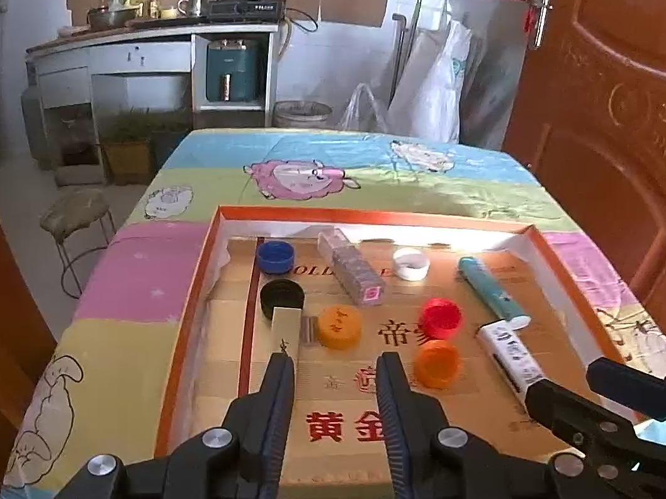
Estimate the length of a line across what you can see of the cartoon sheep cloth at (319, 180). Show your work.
Physical size ~ 11.9 cm
Endpoints: (253, 179), (356, 181)
Size in the image = sqrt((356 - 253)**2 + (181 - 179)**2) = 103 px
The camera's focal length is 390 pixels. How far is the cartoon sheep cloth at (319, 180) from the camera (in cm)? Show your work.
Depth = focal length * physical size / size in the image = 390 * 11.9 / 103 = 45.1 cm
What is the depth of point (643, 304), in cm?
54.2
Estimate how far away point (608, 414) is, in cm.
11.1
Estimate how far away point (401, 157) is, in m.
0.522
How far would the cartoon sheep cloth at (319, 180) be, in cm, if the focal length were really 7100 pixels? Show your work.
Depth = focal length * physical size / size in the image = 7100 * 11.9 / 103 = 820.3 cm
